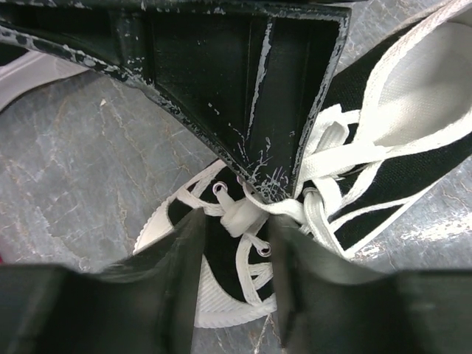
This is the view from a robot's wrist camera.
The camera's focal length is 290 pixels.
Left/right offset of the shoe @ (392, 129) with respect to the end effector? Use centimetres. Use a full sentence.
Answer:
The arm's lateral step to align the jaws with the shoe @ (392, 129) is 8.1 centimetres to the right.
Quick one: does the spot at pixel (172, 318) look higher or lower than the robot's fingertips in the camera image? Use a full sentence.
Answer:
In the camera image, the spot at pixel (172, 318) appears lower than the robot's fingertips.
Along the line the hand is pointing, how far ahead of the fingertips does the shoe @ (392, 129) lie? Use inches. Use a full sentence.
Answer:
To be level with the shoe @ (392, 129), the gripper must still advance 1.3 inches.
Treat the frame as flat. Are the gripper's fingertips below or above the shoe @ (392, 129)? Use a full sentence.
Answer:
The gripper's fingertips appear below the shoe @ (392, 129) in the frame.
